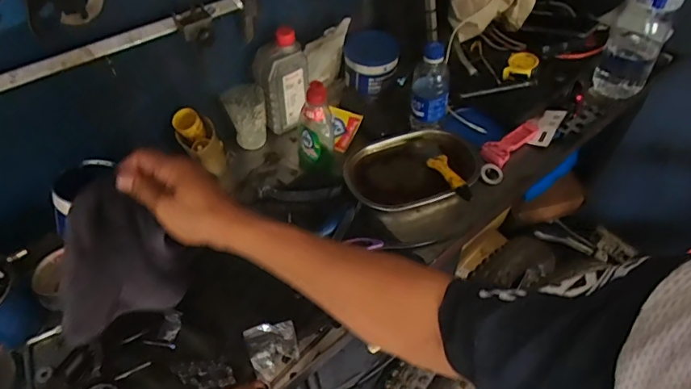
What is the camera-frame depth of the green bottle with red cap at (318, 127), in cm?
75.5
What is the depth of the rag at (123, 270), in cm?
47.1
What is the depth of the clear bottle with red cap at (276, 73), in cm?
80.8
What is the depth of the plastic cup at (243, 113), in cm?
82.0
